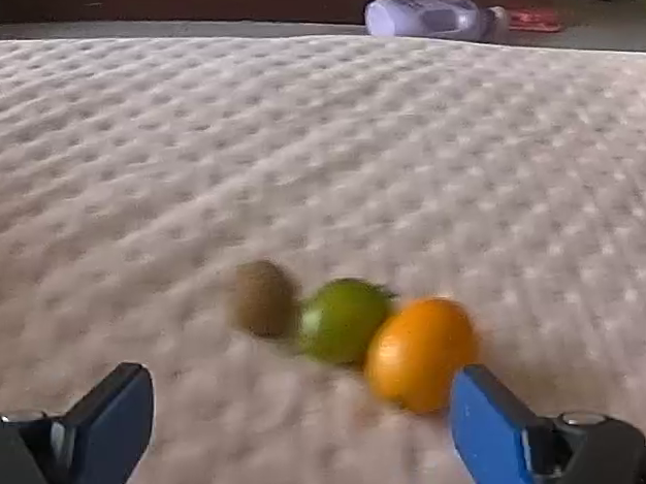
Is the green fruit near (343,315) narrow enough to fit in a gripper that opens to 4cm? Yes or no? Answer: yes
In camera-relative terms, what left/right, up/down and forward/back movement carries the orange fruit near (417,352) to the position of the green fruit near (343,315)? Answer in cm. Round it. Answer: 2cm left, 1cm up and 2cm forward
